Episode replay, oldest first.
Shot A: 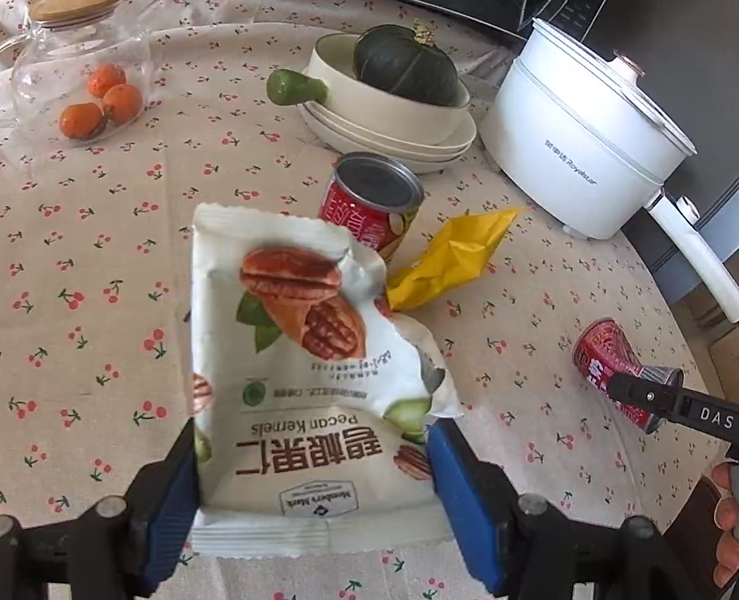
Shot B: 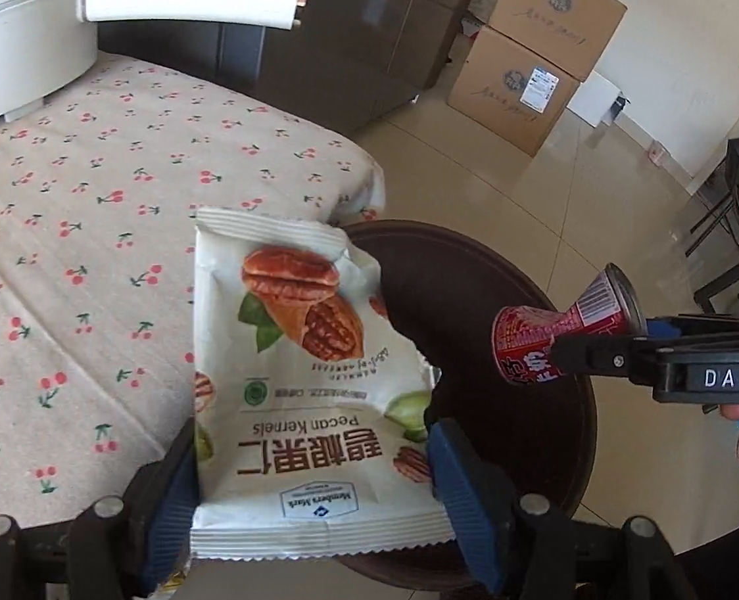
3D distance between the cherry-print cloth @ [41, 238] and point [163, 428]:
0.14 m.
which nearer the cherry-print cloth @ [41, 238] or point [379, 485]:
Point [379, 485].
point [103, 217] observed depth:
0.20 m.
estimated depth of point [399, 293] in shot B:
0.36 m.
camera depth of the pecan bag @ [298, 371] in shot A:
0.11 m.
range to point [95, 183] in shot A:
0.25 m.
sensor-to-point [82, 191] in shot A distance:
0.24 m.
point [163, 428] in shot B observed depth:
0.15 m.
